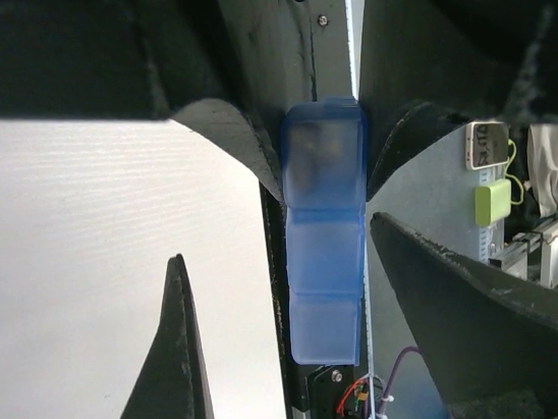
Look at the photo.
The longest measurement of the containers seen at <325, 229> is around 0.084m.
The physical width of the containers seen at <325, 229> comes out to 0.023m.
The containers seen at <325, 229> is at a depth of 0.115m.
